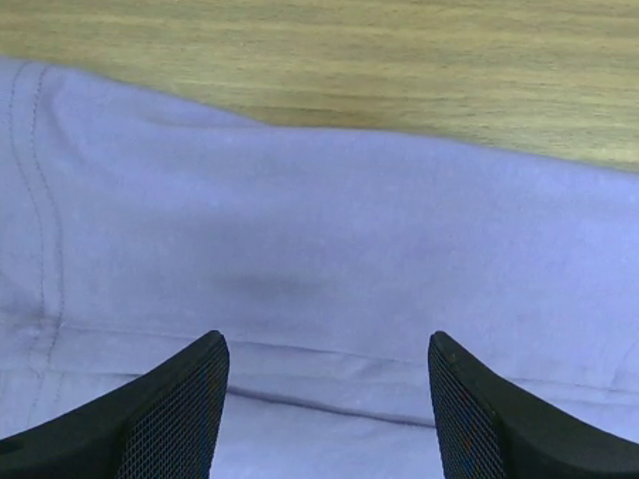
Relative to the camera, point x=373, y=85 sits at a depth of 20.1 centimeters.
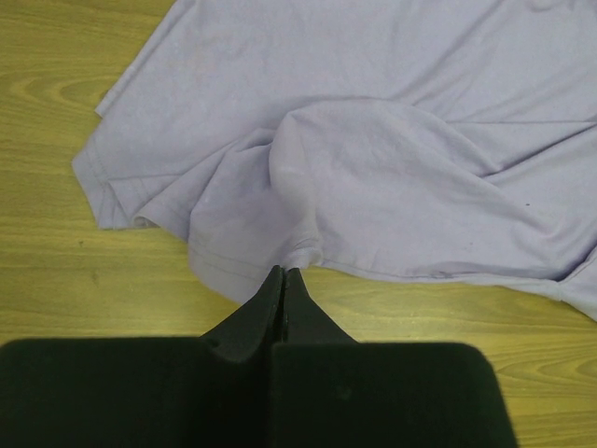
Relative to the camera, point x=90, y=88 sits at a depth of 25.8 centimeters.
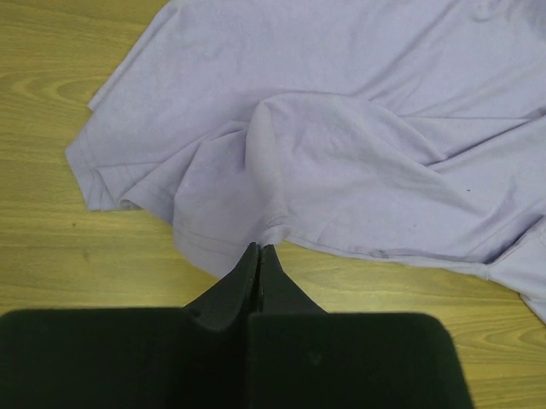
Relative to the camera, point x=511, y=190 sits at a depth of 35.2 centimeters.
